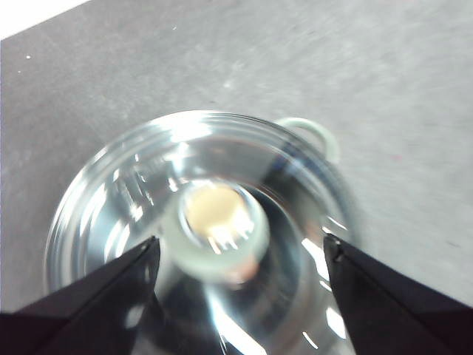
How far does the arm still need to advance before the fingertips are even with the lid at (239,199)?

0.083 m ahead.

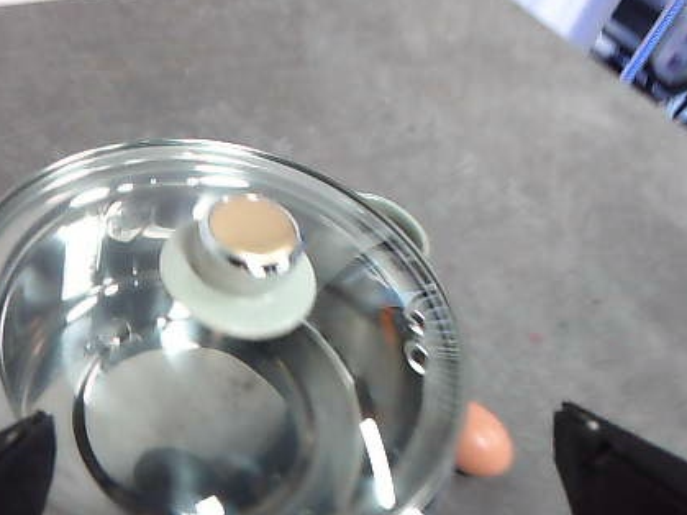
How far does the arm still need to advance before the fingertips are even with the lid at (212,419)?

0.288 m ahead.

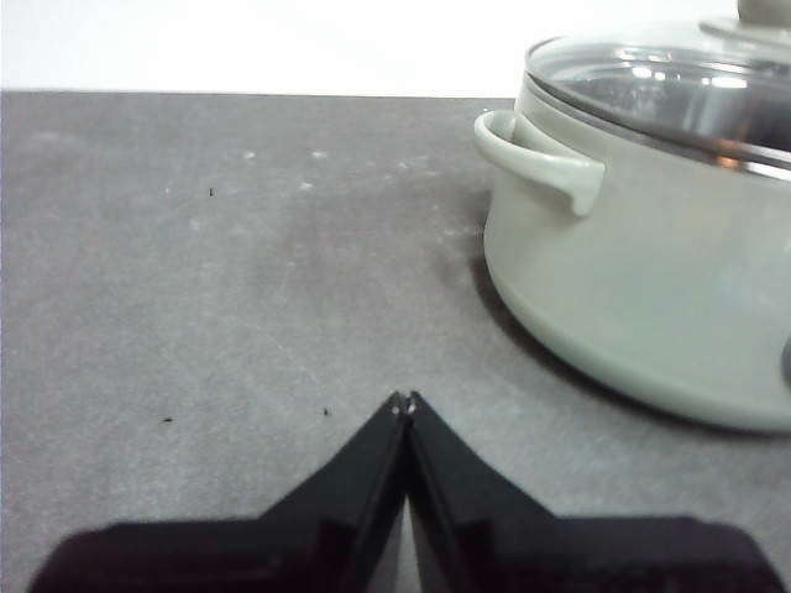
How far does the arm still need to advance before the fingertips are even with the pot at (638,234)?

0.118 m ahead.

